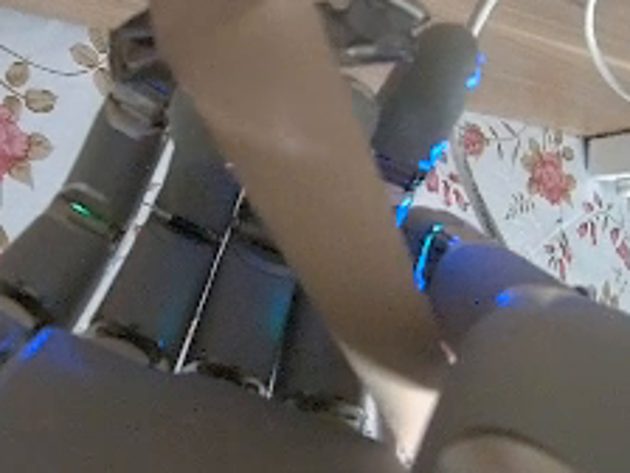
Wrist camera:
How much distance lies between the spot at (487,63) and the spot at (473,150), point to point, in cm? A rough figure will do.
Approx. 16cm
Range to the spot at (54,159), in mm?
Approx. 447mm
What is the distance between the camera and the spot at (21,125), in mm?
Approx. 435mm
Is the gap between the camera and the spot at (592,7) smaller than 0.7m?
Yes
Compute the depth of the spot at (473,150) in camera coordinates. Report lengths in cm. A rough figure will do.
Approx. 68cm
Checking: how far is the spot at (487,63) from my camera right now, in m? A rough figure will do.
Approx. 0.53m
